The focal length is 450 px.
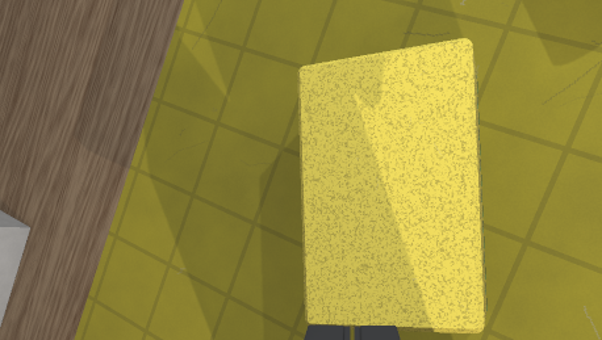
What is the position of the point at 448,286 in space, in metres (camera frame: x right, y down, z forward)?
(0.053, 0.042, 0.152)

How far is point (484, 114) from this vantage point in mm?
193

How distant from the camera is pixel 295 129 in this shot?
23.2cm

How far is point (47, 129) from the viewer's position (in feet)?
4.76

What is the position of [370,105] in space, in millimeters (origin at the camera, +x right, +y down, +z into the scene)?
(27, -24, 174)

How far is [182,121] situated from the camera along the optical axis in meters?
0.26

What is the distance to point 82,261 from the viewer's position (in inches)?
52.58

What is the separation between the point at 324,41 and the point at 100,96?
1.29m

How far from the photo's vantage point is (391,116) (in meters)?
0.17

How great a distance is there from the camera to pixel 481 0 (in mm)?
201

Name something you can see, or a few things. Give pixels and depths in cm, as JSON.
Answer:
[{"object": "sponge", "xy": [393, 191], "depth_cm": 16.5}]

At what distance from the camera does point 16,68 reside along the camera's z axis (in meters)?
1.54
